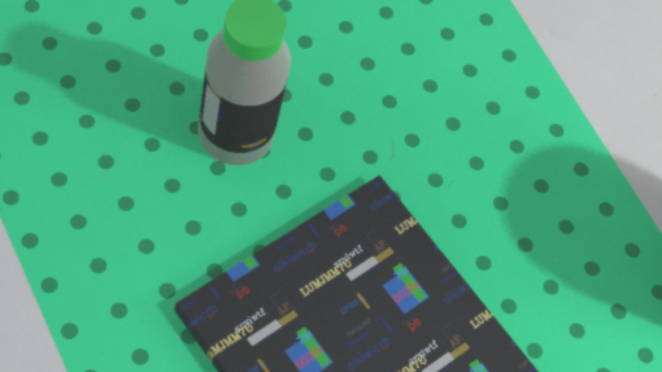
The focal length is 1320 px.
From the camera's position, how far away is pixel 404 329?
2.257 ft

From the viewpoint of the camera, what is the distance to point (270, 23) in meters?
0.636

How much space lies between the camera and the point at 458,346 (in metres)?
0.688

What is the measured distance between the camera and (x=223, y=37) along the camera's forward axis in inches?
25.31

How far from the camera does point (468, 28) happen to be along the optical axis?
0.790 m

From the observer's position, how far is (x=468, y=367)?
0.684 m
